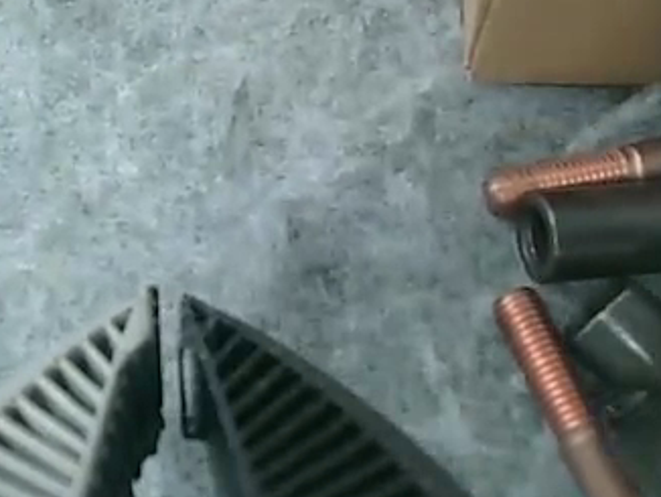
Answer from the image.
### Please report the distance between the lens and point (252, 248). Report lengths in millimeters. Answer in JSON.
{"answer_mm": 185}

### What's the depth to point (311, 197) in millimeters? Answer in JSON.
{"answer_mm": 189}

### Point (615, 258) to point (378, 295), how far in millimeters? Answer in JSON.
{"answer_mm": 44}

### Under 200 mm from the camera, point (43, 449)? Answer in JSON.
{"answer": true}

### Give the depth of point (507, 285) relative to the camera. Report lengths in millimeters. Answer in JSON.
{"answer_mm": 184}

